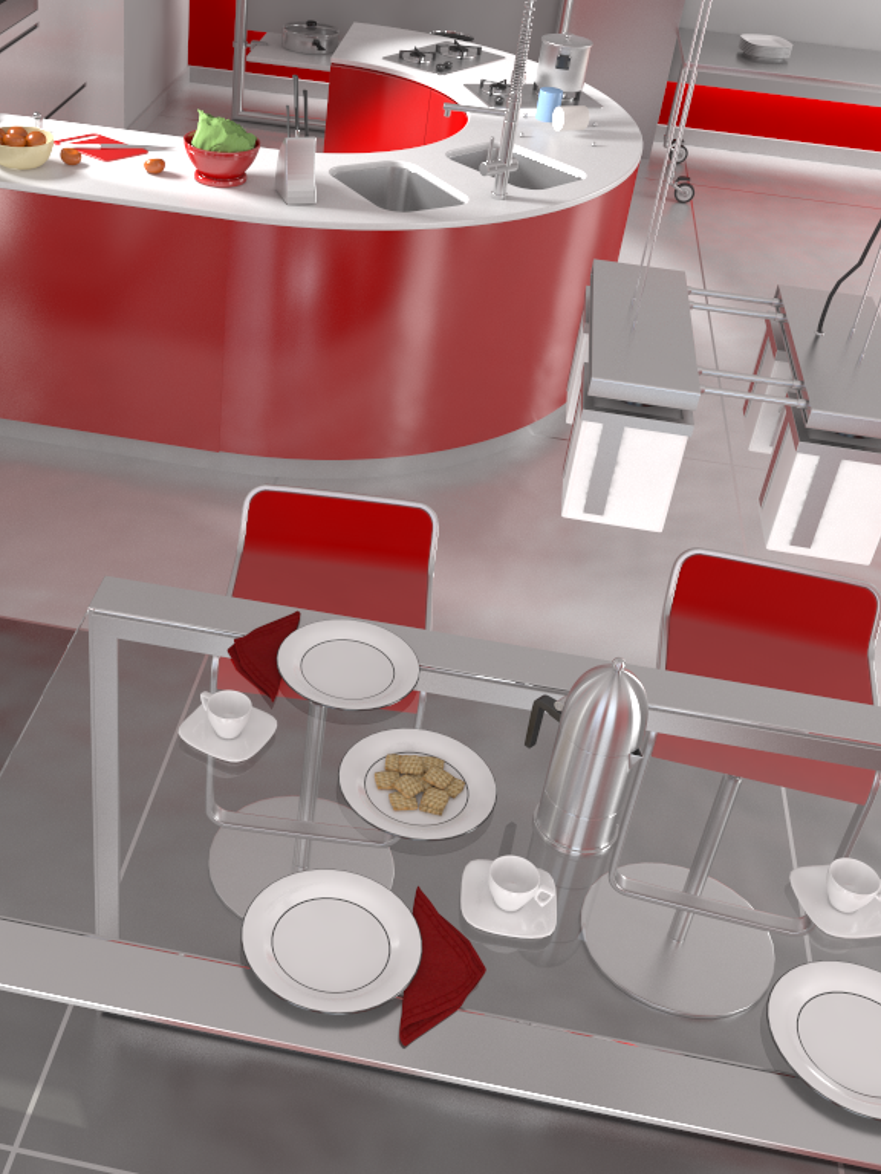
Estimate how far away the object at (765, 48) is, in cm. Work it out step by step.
Edge pixels: (738, 48), (792, 48)
Real span ≈ 26.4 cm
Apparent span = 792 - 738 = 54 px
Focal length ≈ 1360 px
Depth = focal length * real span / apparent span = 1360 * 26.4 / 54 = 664.9 cm
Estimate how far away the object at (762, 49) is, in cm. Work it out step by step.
Edge pixels: (737, 49), (792, 49)
Real span ≈ 26.6 cm
Apparent span = 792 - 737 = 55 px
Depth = focal length * real span / apparent span = 1360 * 26.6 / 55 = 657.7 cm
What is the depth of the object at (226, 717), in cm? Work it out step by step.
Edge pixels: (201, 705), (251, 705)
Real span ≈ 7.0 cm
Apparent span = 251 - 201 = 50 px
Depth = focal length * real span / apparent span = 1360 * 7.0 / 50 = 190.4 cm
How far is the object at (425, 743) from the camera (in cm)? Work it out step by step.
Edge pixels: (338, 781), (494, 781)
Real span ≈ 21.2 cm
Apparent span = 494 - 338 = 156 px
Depth = focal length * real span / apparent span = 1360 * 21.2 / 156 = 184.8 cm
